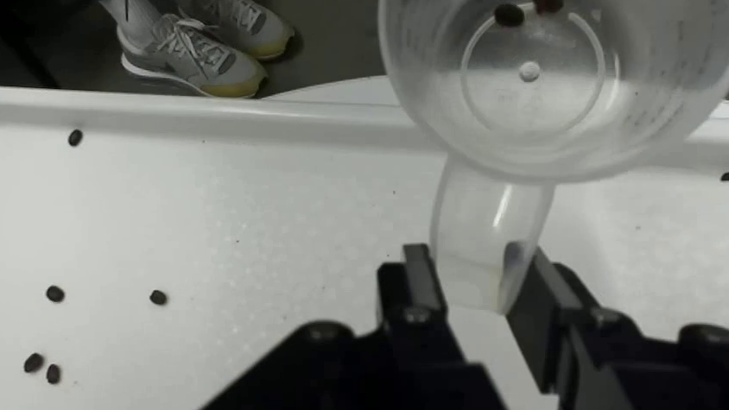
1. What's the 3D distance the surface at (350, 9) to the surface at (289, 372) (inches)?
~49 in
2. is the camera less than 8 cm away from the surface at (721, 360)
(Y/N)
N
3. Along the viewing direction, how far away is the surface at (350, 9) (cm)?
~128 cm
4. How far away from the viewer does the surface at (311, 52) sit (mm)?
~1281 mm
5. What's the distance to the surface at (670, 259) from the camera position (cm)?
~30 cm
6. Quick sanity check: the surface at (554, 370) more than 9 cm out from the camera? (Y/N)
Y
